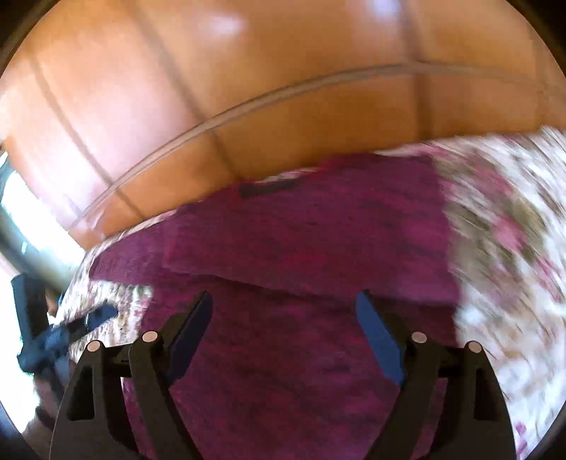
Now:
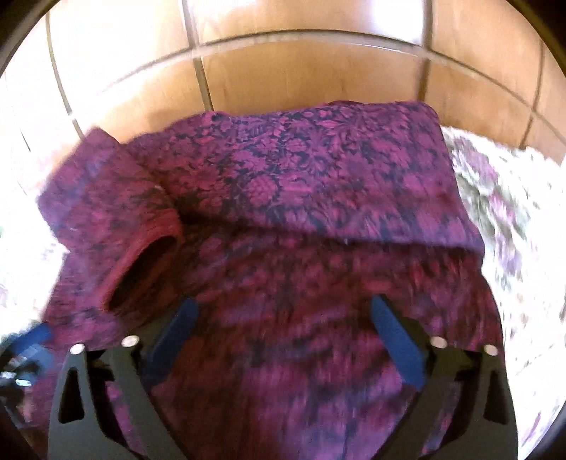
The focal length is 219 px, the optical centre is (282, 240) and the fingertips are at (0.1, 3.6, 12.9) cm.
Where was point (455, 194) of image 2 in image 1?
[443, 247]
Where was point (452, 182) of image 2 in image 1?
[442, 235]
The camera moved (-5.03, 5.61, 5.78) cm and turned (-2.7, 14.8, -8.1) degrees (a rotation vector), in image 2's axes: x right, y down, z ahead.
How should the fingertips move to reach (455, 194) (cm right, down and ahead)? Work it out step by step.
Match in image 1: (443, 247)
Lens distortion: too large to triangulate
Depth: about 13.7 cm
Right of the camera: about 14.5 cm
Down from the camera: about -3.8 cm
From the fingertips = (right, down, depth) - fingertips = (14.5, -3.8, 13.7) - (0.1, 3.6, 12.9) = (14.4, -7.4, 0.8) cm
Between the fingers? no
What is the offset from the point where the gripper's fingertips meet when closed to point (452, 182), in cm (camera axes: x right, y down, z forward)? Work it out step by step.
Match in image 1: (442, 235)
Lens distortion: too large to triangulate
Depth: about 14.2 cm
Right of the camera: about 14.8 cm
Down from the camera: about -5.0 cm
From the fingertips = (right, down, depth) - fingertips = (14.8, -5.0, 14.2) - (0.1, 3.6, 12.9) = (14.7, -8.6, 1.3) cm
Between the fingers? no
